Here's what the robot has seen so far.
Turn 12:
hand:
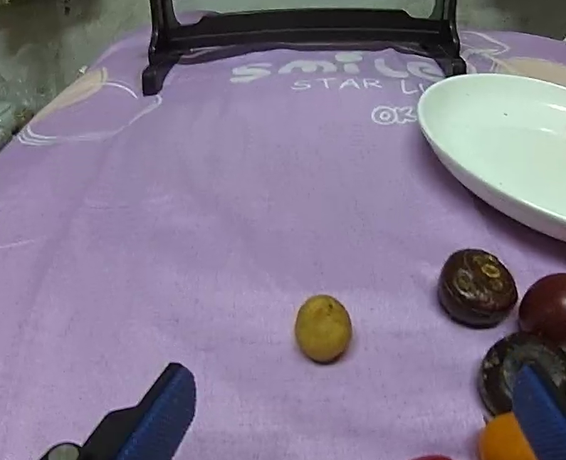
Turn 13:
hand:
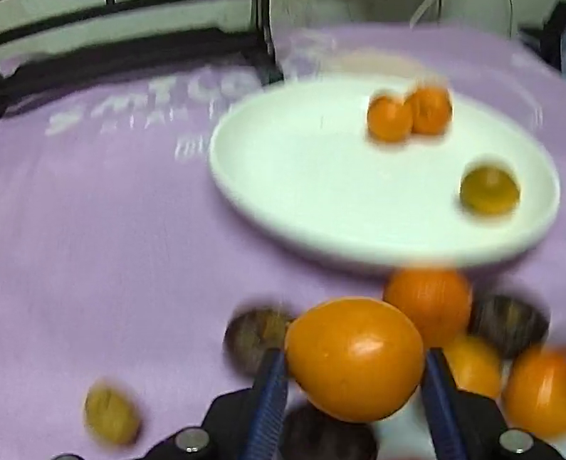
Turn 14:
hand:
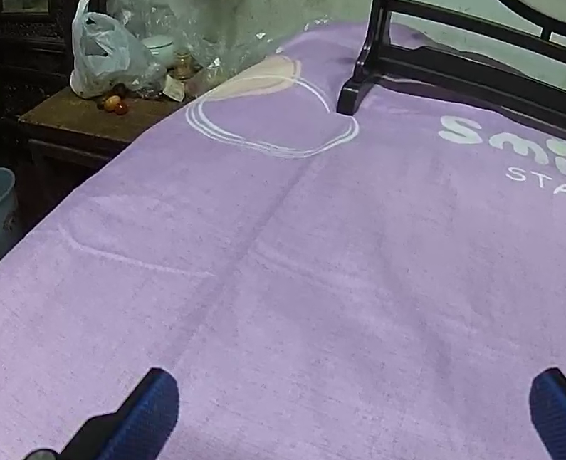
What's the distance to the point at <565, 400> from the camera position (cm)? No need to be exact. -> 8 cm
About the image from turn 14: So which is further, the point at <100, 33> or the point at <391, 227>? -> the point at <100, 33>
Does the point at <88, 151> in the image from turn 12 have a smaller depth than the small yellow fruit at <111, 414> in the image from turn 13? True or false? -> false
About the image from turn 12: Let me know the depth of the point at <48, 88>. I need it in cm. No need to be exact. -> 113 cm
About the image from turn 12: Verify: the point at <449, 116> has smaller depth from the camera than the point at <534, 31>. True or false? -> true
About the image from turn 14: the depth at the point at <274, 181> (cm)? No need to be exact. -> 30 cm
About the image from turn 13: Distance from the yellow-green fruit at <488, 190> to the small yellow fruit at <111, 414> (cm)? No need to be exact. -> 25 cm
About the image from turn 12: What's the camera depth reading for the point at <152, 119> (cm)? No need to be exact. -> 38 cm
